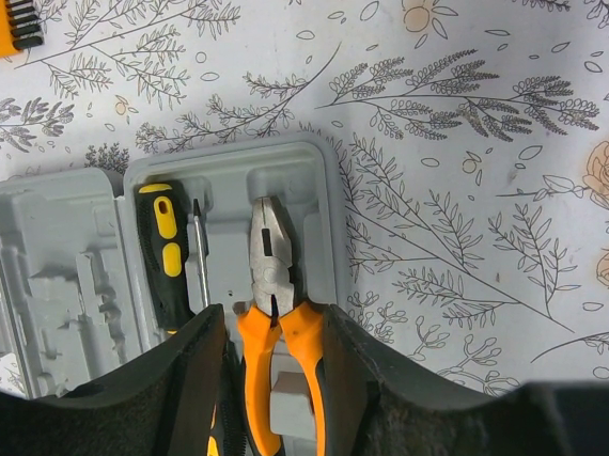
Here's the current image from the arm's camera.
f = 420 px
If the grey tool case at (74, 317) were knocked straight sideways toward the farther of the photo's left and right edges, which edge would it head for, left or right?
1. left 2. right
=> 2
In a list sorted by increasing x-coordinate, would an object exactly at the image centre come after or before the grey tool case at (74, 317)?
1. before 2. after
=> 2
